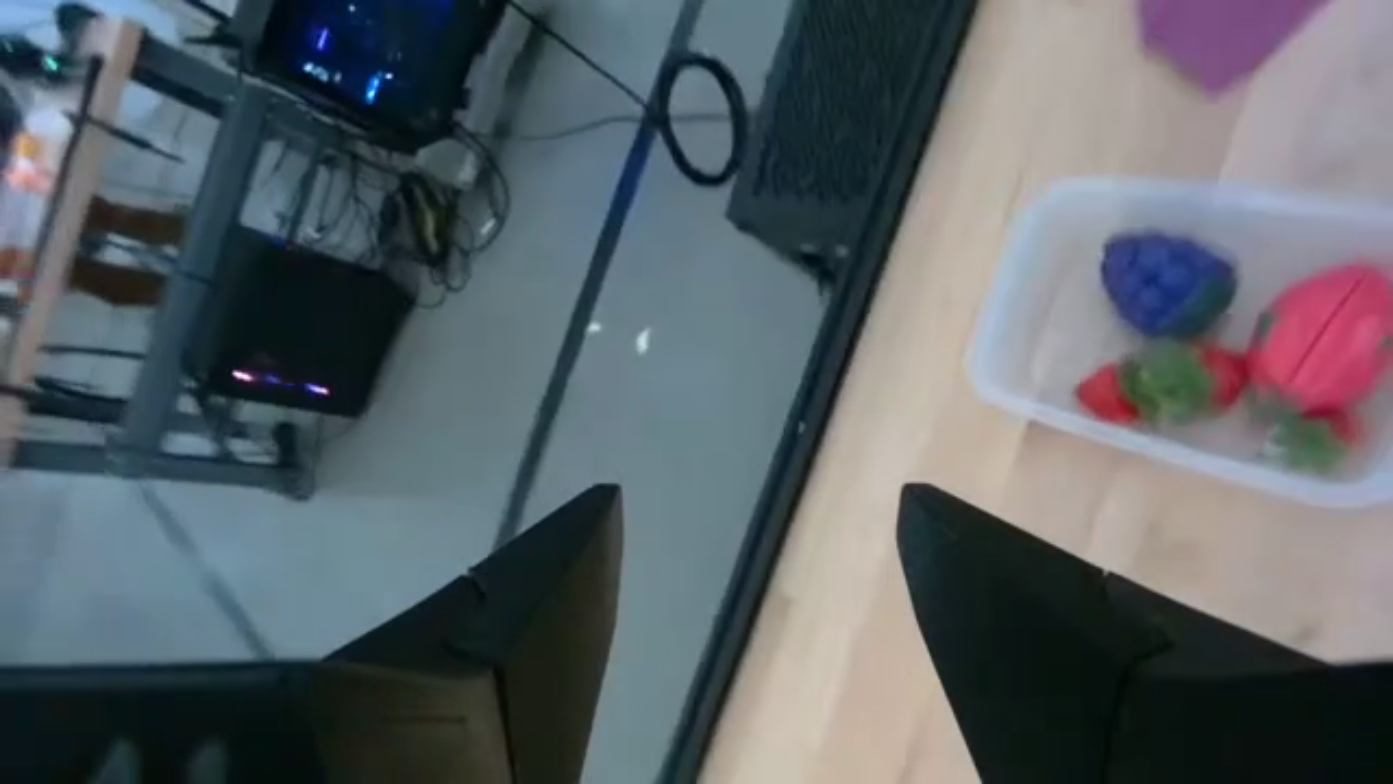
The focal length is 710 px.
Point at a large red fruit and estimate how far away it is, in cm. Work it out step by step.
Position in the image: (1322, 338)
Edges: (1321, 275), (1321, 408)
Size in the image = 408 − 275 = 133 px
True size ≈ 5.6 cm
Distance = focal length × true size / size in the image = 710 × 5.6 / 133 = 29.9 cm
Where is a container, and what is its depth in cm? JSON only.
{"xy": [1052, 329], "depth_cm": 38.6}
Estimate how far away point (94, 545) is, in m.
3.597
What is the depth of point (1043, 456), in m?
0.378
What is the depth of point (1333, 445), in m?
0.298
